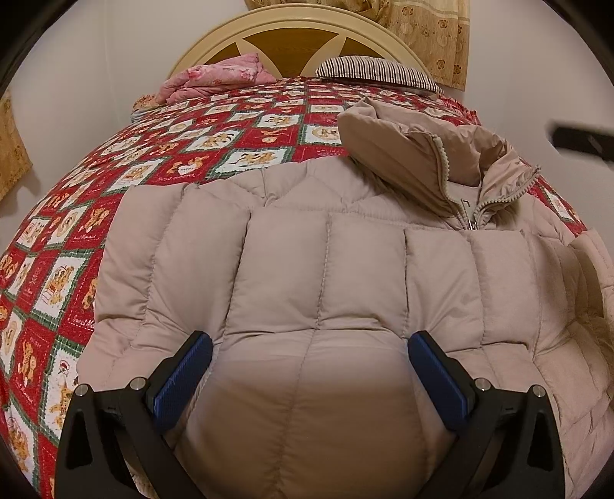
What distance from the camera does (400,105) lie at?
22.89 inches

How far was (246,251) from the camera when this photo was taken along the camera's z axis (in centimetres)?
11.9

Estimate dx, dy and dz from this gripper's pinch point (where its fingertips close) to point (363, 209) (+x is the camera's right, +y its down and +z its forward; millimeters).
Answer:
(38, -73, 28)

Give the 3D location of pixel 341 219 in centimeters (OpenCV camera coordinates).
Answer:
(1.8, -2.5, 12.7)

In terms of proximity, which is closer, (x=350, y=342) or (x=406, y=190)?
(x=350, y=342)

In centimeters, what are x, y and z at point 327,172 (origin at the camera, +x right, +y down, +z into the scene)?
(1.5, -7.5, 18.5)

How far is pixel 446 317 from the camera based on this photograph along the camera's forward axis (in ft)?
0.316

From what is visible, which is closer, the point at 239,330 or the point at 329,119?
the point at 239,330

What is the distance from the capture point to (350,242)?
11.8 cm

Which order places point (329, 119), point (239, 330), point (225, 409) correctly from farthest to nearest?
point (329, 119), point (239, 330), point (225, 409)

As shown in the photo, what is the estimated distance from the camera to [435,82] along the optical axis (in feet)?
3.421

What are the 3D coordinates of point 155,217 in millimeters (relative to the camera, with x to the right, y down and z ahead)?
(-99, -30, 127)

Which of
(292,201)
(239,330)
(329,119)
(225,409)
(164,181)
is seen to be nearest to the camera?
(225,409)

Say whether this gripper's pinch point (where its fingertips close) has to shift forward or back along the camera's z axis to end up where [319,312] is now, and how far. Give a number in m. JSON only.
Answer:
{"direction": "back", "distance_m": 0.029}

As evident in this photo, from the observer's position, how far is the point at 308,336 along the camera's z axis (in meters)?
0.097

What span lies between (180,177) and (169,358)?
0.232m

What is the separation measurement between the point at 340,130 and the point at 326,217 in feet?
0.336

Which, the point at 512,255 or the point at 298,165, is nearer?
the point at 512,255

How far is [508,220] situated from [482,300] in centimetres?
13.9

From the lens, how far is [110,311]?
0.299 ft

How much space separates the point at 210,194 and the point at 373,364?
0.138 meters

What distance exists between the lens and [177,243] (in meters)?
0.119

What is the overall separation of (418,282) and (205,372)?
10.6cm

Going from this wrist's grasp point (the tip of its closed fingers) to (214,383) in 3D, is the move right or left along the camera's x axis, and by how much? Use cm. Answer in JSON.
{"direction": "left", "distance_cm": 3.9}

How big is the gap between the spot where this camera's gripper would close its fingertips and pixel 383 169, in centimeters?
13.0

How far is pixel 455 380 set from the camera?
0.060 metres

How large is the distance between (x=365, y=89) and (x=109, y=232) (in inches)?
40.76
